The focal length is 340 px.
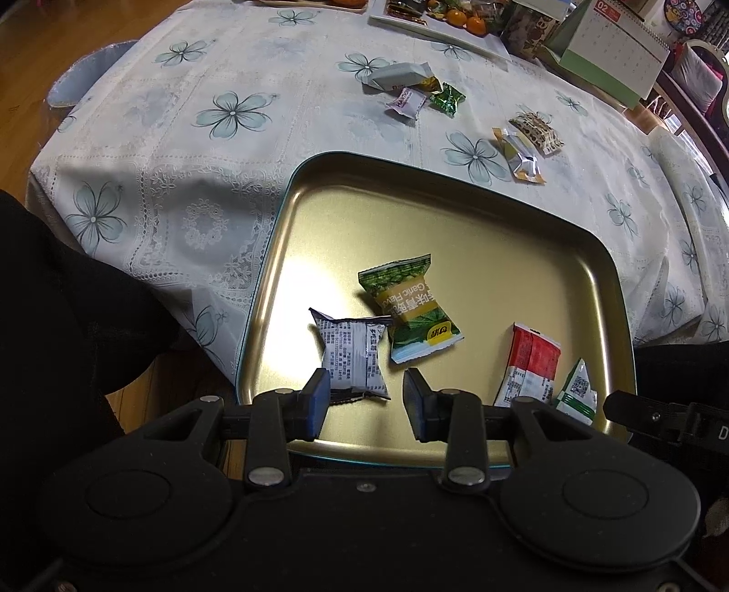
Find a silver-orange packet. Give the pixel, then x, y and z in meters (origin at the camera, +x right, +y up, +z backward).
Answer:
(522,154), at (0.172, 0.160, -0.329)

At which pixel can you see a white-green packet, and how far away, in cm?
(576, 391), 20.3 cm

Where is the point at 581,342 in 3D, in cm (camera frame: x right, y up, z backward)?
(19.8, -4.2, -26.9)

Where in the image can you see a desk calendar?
(611, 49)

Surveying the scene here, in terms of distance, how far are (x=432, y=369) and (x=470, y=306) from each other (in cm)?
6.1

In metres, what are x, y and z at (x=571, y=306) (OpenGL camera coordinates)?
(0.192, -0.009, -0.281)

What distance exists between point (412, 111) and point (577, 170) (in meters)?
0.250

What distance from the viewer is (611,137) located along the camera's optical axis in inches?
18.58

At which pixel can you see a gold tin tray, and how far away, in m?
(455, 218), 0.282 m

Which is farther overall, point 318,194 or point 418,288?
point 318,194

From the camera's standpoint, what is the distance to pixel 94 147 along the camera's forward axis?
0.778 feet

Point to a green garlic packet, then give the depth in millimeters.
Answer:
(407,310), 214 millimeters

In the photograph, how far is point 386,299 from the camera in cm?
21.9

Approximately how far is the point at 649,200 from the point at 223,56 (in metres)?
0.675

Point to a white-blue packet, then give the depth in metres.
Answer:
(353, 355), 0.196 metres

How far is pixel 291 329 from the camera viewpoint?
0.717 feet

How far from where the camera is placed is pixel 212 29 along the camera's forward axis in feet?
1.128

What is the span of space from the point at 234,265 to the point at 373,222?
4.84 inches

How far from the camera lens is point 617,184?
40.5 cm

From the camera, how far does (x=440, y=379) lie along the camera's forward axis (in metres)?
0.229

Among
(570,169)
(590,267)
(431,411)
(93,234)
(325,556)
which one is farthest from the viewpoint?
(570,169)

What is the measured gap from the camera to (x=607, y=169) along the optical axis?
413mm

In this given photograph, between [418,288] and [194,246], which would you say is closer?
[418,288]
